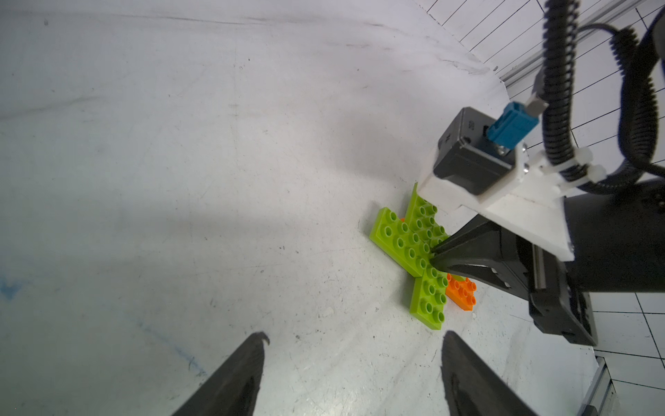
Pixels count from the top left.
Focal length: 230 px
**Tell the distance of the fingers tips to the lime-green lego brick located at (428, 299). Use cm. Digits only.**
14.1

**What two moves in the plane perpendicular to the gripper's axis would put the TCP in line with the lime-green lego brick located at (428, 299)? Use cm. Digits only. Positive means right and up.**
[7.8, -7.5]

